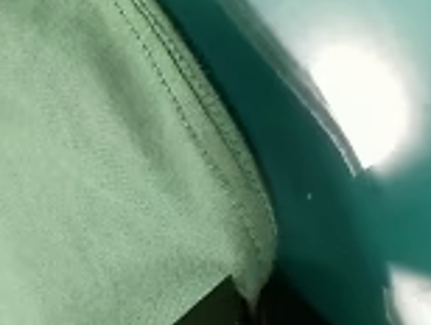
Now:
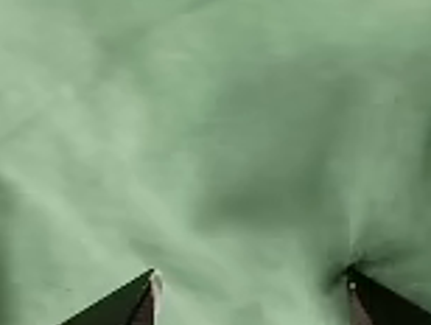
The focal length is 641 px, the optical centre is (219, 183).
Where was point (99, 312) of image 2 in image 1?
on the gripper
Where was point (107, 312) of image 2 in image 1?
on the gripper
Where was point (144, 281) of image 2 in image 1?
on the gripper
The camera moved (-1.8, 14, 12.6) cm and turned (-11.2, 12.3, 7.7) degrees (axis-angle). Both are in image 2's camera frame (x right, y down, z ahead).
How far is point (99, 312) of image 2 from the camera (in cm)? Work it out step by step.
Same point in image 1: it moves with the camera, so can't triangulate
Depth by eye: about 13.6 cm
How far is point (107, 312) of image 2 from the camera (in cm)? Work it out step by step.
Same point in image 1: it moves with the camera, so can't triangulate
Depth by eye: about 13.6 cm
